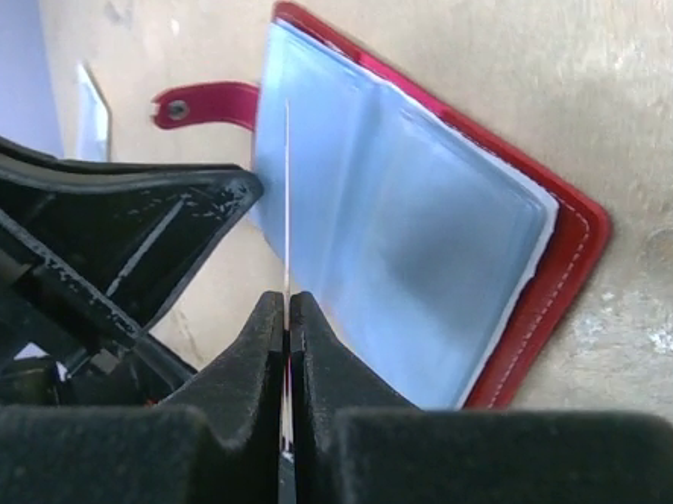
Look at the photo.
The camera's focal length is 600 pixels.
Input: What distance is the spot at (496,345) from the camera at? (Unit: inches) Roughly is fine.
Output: around 7 inches
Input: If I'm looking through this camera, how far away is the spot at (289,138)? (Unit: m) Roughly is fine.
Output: around 0.24 meters
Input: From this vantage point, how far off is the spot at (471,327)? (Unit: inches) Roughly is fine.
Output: around 7 inches
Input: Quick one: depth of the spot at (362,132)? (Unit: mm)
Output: around 199 millimeters
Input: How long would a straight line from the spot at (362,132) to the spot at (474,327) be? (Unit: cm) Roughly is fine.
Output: around 7 centimeters
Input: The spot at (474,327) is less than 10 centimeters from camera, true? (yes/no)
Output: no
